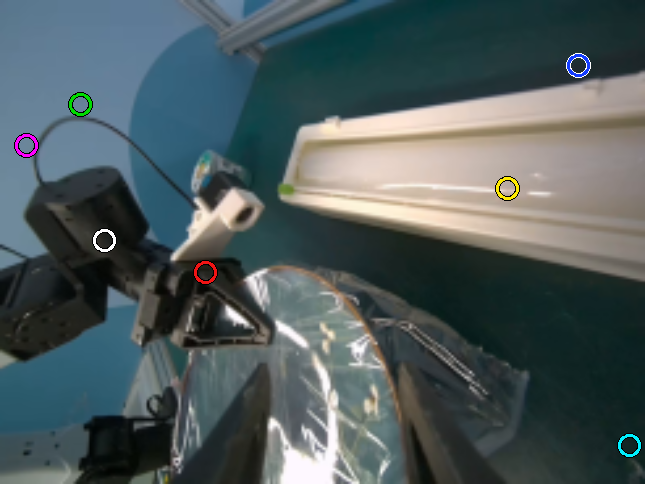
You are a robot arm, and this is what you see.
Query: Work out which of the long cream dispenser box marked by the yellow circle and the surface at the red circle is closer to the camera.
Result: the long cream dispenser box marked by the yellow circle
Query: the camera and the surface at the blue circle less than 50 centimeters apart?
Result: yep
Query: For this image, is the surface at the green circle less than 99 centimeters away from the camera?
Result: yep
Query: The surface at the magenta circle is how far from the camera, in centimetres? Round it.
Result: about 53 centimeters
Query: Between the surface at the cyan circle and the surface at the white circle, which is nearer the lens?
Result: the surface at the cyan circle
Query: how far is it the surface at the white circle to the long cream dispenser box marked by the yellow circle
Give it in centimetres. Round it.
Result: about 31 centimeters
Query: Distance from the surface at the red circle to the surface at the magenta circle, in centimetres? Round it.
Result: about 60 centimeters
